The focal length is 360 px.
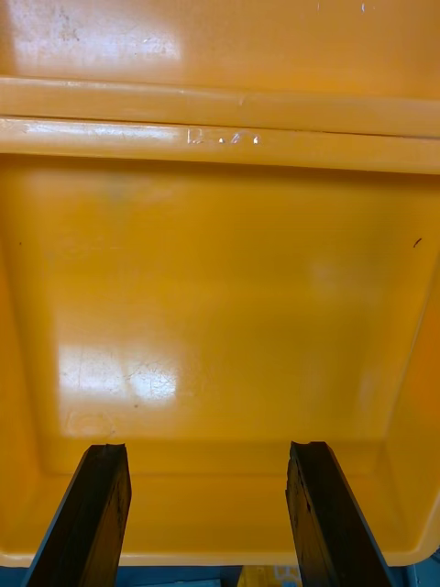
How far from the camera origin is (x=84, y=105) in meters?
0.152

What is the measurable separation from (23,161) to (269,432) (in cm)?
27.3

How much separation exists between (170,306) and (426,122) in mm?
182

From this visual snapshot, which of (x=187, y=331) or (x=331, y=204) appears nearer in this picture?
(x=331, y=204)

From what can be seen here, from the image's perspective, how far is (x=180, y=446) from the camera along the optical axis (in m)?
0.308

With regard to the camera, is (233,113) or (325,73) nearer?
(233,113)

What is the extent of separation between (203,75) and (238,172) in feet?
0.190

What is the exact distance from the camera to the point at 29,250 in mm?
239

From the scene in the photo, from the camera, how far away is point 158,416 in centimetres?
29.5

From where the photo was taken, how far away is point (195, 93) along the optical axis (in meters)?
0.151

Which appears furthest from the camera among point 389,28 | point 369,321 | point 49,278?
point 369,321

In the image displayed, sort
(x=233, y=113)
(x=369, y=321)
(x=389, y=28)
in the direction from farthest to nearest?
(x=369, y=321) > (x=389, y=28) > (x=233, y=113)

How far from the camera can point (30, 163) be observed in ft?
0.714

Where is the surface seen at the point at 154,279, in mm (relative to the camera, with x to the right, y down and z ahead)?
(-39, -4, 249)

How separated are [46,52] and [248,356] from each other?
0.763ft

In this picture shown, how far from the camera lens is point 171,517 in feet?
0.972

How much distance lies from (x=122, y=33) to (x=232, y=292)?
16.7 cm

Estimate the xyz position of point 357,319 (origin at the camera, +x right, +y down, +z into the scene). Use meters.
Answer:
(0.108, 0.026, 0.267)

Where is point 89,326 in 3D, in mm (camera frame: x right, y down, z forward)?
(-89, 30, 262)

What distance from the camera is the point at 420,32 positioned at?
20.0cm

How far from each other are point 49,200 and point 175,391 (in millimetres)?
167

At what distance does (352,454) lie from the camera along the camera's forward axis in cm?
31.9

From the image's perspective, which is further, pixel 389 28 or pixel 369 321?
pixel 369 321
